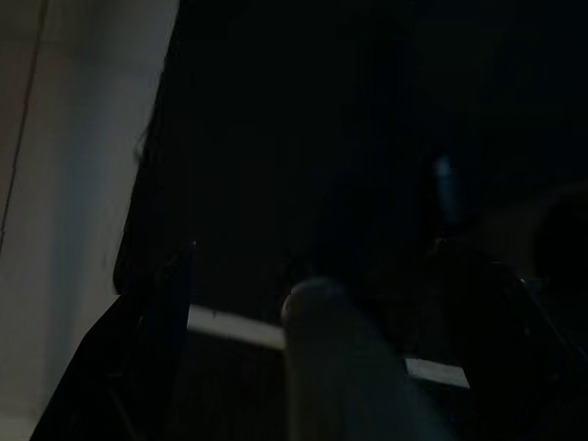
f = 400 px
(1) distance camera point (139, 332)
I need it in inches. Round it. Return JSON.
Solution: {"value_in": 3}
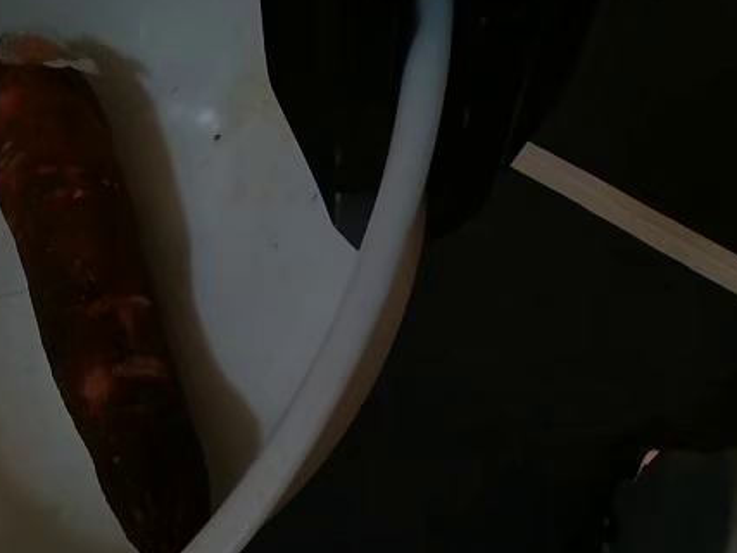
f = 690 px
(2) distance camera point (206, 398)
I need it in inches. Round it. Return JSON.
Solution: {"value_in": 5}
